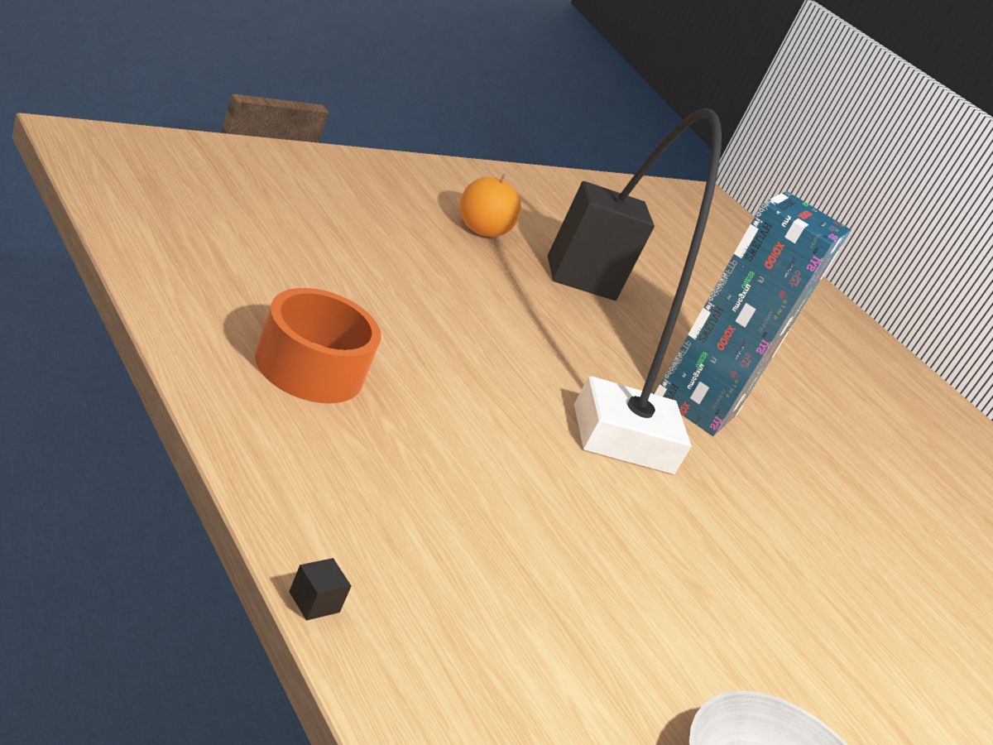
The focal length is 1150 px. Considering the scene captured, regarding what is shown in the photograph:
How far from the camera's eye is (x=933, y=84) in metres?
1.447

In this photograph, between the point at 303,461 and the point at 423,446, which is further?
the point at 423,446

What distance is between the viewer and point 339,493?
33.08 inches

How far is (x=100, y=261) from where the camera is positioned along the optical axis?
961 millimetres

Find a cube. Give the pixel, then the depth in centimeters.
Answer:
(319, 588), 72.1 centimeters

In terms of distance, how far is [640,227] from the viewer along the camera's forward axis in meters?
1.221

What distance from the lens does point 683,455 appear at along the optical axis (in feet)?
3.339

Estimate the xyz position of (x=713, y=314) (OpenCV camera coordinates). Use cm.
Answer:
(20.3, -5.4, 107.6)

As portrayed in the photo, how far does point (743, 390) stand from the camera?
3.588 feet

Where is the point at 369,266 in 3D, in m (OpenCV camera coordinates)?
(-0.124, -0.104, 1.128)

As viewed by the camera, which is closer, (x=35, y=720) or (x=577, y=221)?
(x=577, y=221)

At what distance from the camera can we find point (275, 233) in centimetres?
111.0

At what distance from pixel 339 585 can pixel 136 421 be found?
1.516m

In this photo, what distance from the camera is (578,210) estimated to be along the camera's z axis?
1.230m

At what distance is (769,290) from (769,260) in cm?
2.7

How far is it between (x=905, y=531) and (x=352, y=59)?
3.363 meters

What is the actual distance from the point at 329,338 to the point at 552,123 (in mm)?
3498

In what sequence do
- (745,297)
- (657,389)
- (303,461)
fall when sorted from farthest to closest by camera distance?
(657,389)
(745,297)
(303,461)
